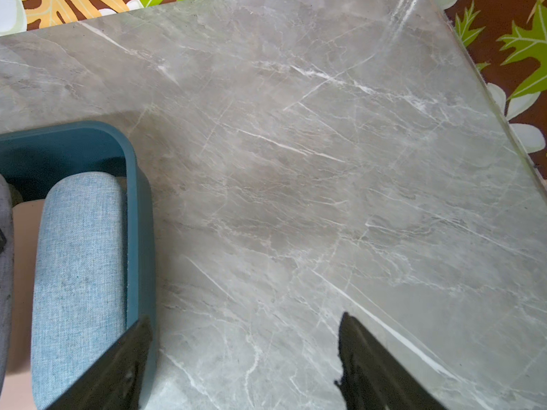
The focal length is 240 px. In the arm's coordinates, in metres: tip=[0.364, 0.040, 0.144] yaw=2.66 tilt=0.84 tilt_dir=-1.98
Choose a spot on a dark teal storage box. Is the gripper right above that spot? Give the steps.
Dark teal storage box: at (34, 158)
Spot straight below the gripper: (252, 313)
Error right in the image ~ -0.207 m
Error up in the image ~ 0.128 m
Image right, in the arm's axes = (cos(yaw), sin(yaw)) = (cos(2.66), sin(2.66)) = (-0.886, 0.463)
Image up, in the arm's axes = (-sin(yaw), cos(yaw)) = (-0.463, -0.886)
Move = error right * image right + error up * image up = -0.207 * (-0.886, 0.463) + 0.128 * (-0.463, -0.886) = (0.124, -0.209) m
Goal = tip + move = (0.364, 0.040) + (0.124, -0.209) = (0.488, -0.169) m
Length of the move = sqrt(0.124**2 + (-0.209)**2) = 0.243 m
Lined up (within 0.02 m)? 0.243 >= 0.02, so no
